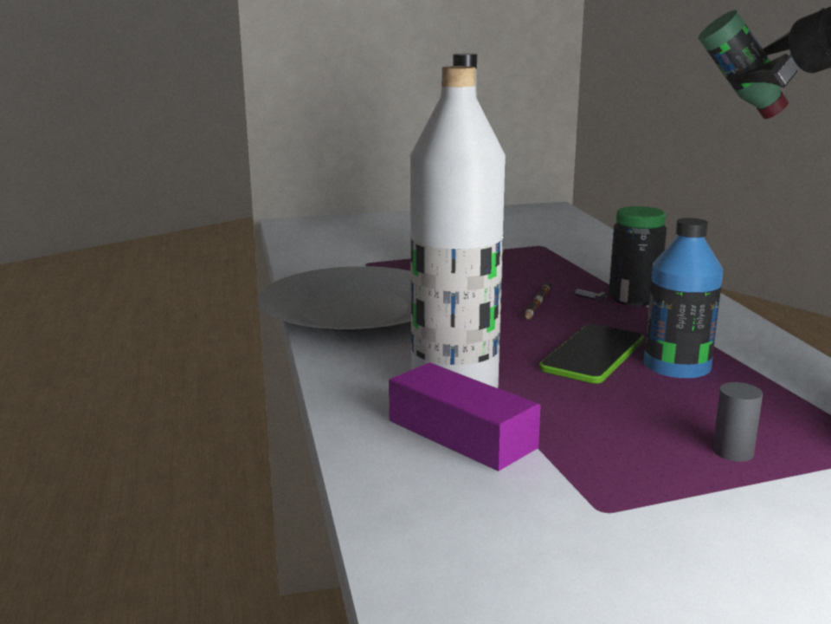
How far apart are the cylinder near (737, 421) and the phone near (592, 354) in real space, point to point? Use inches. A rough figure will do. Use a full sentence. Measured point to point, the cylinder near (737, 421) and the phone near (592, 354) are 9 inches apart.
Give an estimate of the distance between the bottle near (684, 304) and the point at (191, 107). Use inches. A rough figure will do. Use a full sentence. Taking depth into account, the bottle near (684, 304) and the point at (191, 107) are 154 inches apart.
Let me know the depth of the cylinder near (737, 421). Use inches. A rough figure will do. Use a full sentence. The cylinder near (737, 421) sits 29 inches from the camera.
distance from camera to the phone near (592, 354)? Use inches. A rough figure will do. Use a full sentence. From the lens, the phone near (592, 354) is about 37 inches away.
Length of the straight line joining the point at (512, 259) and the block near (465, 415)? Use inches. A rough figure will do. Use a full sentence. The segment joining the point at (512, 259) and the block near (465, 415) has a length of 23 inches.
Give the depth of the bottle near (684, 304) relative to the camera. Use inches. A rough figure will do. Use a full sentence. The bottle near (684, 304) has a depth from the camera of 35 inches.
